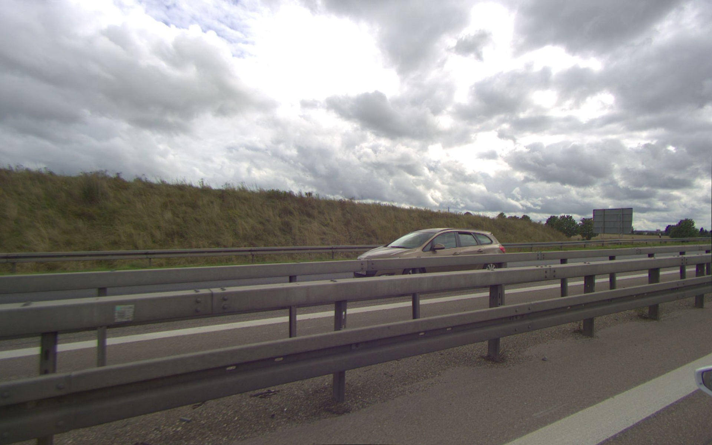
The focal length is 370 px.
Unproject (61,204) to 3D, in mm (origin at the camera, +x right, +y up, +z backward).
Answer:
(-17766, 1189, -21812)

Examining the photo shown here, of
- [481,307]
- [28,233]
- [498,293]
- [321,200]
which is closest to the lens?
[481,307]

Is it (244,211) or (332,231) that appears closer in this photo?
(244,211)

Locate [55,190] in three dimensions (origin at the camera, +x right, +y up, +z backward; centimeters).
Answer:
(-1886, 205, -2274)

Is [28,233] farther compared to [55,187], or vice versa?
[55,187]

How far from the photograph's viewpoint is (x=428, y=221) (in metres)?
39.8

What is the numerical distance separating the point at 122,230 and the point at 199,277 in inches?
845

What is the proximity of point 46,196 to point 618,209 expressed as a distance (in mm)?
52106

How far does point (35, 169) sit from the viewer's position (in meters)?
23.4

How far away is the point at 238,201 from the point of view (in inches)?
1137

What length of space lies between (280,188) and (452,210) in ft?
74.2

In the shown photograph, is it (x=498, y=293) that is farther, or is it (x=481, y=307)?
(x=498, y=293)

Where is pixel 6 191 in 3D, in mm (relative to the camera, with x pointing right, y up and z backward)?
(-20590, 1920, -21328)

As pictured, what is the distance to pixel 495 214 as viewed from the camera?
165ft

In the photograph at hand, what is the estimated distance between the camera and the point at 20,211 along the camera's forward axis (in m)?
20.4

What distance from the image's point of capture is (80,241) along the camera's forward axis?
65.5 feet

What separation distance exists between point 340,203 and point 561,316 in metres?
31.1

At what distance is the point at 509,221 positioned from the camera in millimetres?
49635

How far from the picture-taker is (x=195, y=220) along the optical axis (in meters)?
25.2

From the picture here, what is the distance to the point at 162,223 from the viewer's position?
23.4 m

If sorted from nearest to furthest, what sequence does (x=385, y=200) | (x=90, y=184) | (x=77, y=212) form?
(x=77, y=212)
(x=90, y=184)
(x=385, y=200)

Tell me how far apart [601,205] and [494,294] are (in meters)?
43.7

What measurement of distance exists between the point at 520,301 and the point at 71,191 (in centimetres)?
2689
